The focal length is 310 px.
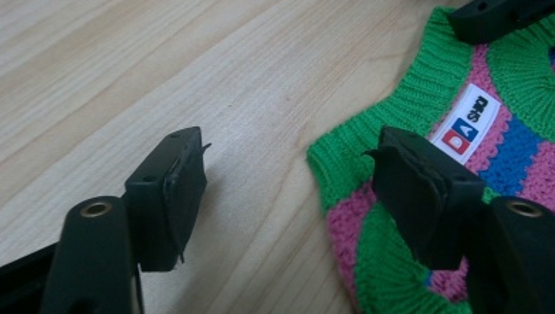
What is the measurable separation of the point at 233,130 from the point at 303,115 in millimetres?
28

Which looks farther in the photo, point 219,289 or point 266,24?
point 266,24

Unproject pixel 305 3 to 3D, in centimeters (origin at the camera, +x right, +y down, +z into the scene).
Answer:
(1.4, -7.4, 14.8)

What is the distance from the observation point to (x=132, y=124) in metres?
0.116

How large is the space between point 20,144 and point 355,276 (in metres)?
0.126

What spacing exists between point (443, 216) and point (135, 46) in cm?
13.1

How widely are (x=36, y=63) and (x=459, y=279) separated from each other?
171mm

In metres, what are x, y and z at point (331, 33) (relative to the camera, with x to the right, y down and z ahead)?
(0.025, -0.057, 0.141)

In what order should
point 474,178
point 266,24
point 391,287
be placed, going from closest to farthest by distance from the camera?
point 474,178
point 391,287
point 266,24

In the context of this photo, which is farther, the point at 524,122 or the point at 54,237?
the point at 524,122

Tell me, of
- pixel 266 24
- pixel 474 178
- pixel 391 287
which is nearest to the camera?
pixel 474 178

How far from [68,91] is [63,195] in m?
0.043

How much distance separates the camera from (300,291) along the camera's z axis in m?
0.099

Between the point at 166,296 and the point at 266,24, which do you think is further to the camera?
the point at 266,24

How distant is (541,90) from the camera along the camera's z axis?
128 mm

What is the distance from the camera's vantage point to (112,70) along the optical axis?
0.125 m

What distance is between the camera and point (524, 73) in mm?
131

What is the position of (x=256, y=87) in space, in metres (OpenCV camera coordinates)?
(-0.009, -0.029, 0.127)

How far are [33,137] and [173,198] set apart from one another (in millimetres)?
80

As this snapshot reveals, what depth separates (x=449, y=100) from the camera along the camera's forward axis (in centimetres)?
12.3

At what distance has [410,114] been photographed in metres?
0.121

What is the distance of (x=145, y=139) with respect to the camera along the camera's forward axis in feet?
0.374

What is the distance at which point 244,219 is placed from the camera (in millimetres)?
106
